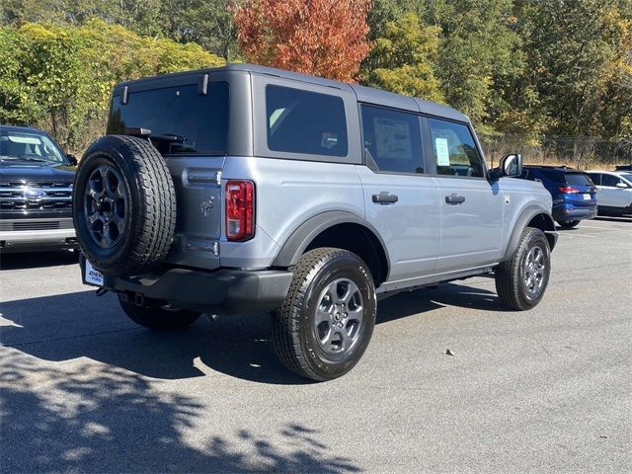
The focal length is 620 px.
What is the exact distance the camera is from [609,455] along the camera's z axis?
3.44m

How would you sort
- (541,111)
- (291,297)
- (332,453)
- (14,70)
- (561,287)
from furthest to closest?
(541,111), (14,70), (561,287), (291,297), (332,453)

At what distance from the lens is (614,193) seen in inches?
773

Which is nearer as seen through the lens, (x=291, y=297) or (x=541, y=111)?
(x=291, y=297)

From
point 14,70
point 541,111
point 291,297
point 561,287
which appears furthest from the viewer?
point 541,111

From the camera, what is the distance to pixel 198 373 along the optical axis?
4.56 metres

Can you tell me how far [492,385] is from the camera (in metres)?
4.46

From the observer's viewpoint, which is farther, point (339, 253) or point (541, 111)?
point (541, 111)

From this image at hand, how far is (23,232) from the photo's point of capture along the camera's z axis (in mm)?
7727

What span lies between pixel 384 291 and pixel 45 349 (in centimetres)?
279

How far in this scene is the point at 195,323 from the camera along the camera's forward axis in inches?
235

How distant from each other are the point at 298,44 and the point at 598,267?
36.7 feet

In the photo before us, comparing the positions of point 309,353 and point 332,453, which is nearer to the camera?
point 332,453

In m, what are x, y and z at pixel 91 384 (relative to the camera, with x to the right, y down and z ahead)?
(-1.55, 1.02, 4.26)

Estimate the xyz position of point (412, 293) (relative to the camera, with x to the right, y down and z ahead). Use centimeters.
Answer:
(119, 70, 766)

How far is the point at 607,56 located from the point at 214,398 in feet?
124

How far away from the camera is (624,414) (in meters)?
4.02

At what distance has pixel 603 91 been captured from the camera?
3753 centimetres

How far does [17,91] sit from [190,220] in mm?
14987

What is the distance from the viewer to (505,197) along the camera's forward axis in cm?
635

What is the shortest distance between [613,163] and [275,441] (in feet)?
121

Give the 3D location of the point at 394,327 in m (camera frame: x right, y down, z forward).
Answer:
(0.76, 0.88, 5.99)

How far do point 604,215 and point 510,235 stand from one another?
52.7 ft
